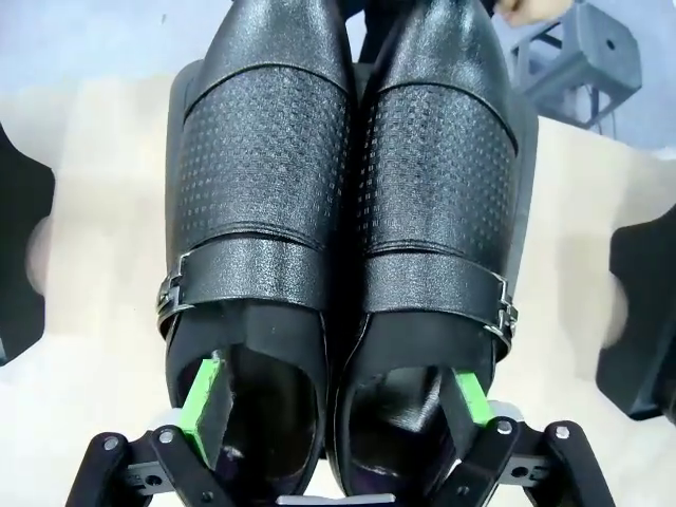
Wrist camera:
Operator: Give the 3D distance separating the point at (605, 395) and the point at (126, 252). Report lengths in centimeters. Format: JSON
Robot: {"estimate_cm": 47.5}
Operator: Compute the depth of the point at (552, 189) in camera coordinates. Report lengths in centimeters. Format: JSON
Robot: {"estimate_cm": 32.0}
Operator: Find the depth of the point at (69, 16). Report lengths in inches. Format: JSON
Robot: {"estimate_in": 39.1}
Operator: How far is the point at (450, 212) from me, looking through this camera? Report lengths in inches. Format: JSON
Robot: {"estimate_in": 5.1}
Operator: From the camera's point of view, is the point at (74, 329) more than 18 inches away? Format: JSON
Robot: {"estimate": false}
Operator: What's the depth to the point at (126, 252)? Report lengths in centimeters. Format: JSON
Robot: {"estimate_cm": 29.7}
